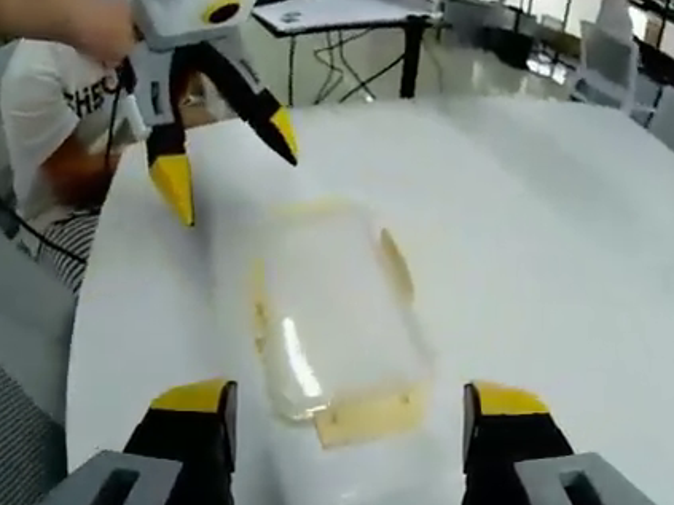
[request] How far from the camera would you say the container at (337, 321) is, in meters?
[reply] The depth is 0.230m.
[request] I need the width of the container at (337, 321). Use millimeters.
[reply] Something like 116mm.
